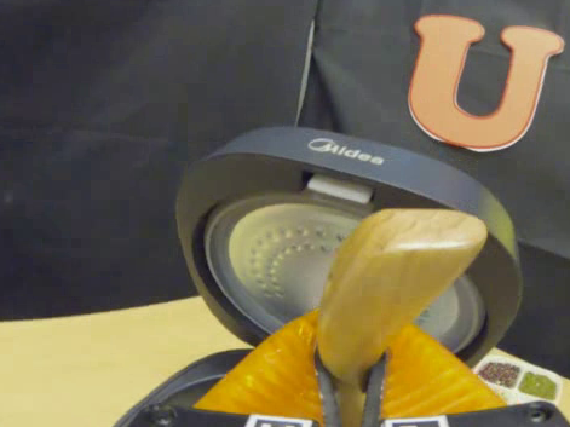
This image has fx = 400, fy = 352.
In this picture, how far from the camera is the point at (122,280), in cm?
108.2cm
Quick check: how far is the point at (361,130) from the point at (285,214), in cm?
67.2cm
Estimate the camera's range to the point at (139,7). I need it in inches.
34.0in
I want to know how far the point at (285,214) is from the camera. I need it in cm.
24.1cm
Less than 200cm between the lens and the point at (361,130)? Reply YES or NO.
YES
